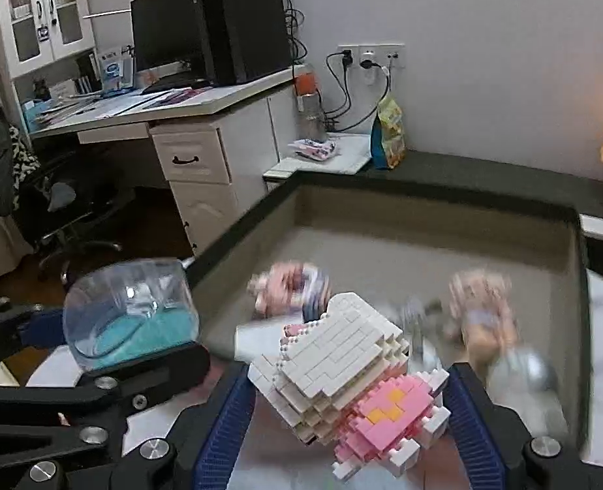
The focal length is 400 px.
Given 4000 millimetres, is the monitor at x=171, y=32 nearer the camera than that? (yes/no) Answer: yes
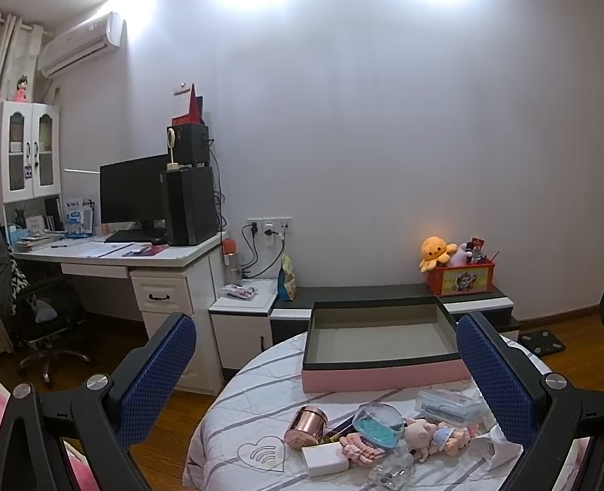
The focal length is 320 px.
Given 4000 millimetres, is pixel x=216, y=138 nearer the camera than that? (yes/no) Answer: yes
